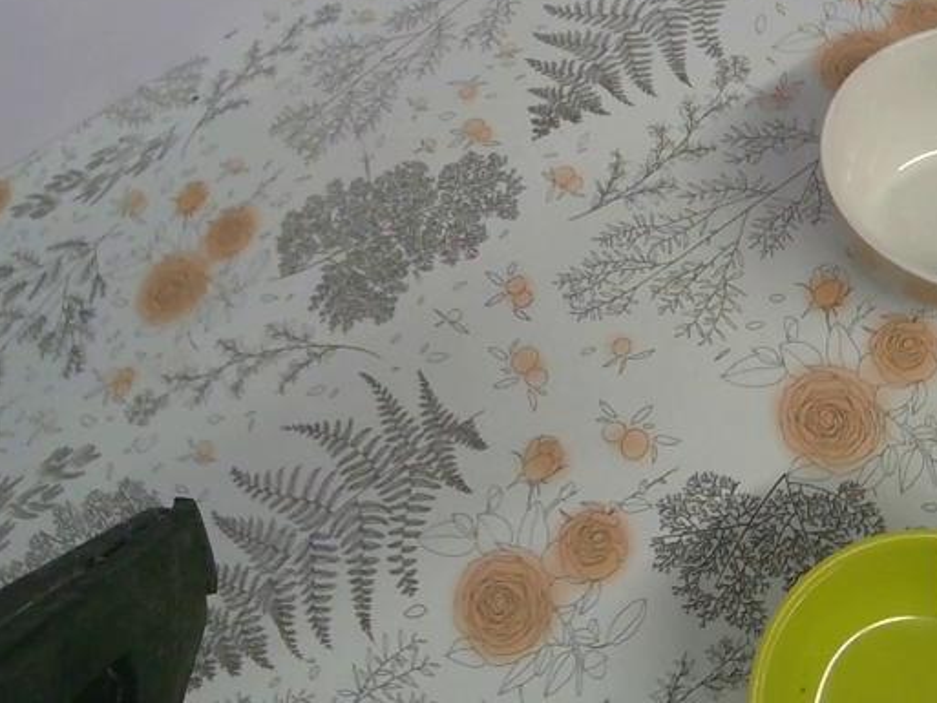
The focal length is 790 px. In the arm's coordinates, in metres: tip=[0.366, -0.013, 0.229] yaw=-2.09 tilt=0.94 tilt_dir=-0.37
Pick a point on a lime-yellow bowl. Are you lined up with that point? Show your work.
Lime-yellow bowl: pixel (859, 643)
Spot straight below the gripper: (701, 637)
Offset right in the picture ≈ 0.053 m
Offset up in the picture ≈ -0.003 m
Picture right, in the arm's axes = (cos(yaw), sin(yaw)) = (cos(-2.09), sin(-2.09)) = (-0.496, -0.868)
Picture up, in the arm's axes = (-sin(yaw), cos(yaw)) = (0.868, -0.496)
Move = offset right × picture right + offset up × picture up = 0.053 × (-0.496, -0.868) + (-0.003) × (0.868, -0.496) = (-0.029, -0.045) m
Goal = tip + move = (0.366, -0.013) + (-0.029, -0.045) = (0.337, -0.058) m
Distance to move = √((-0.029)² + (-0.045)²) = 0.054 m
Lined up (within 0.02 m)? 0.054 ≥ 0.02, so no
